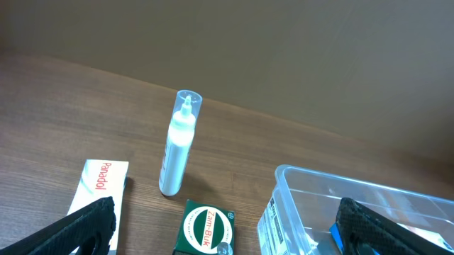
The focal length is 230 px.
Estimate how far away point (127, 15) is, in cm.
51.2
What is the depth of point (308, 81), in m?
0.604
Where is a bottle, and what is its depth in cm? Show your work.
Position in the image: (188, 102)
Edge pixels: (167, 140), (190, 146)
Apparent span = sqrt((190 - 167)**2 + (146 - 140)**2) = 24 px
Real span ~ 2.8 cm
Distance from the camera = focal length * real span / apparent span = 230 * 2.8 / 24 = 26.8 cm
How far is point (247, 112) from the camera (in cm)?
61.8
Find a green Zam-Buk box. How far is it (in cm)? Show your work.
Position in the image: (207, 227)
Edge pixels: (180, 227), (234, 241)
Apparent span = sqrt((234 - 180)**2 + (241 - 227)**2) = 56 px
Real span ~ 6.0 cm
Distance from the camera = focal length * real span / apparent span = 230 * 6.0 / 56 = 24.6 cm
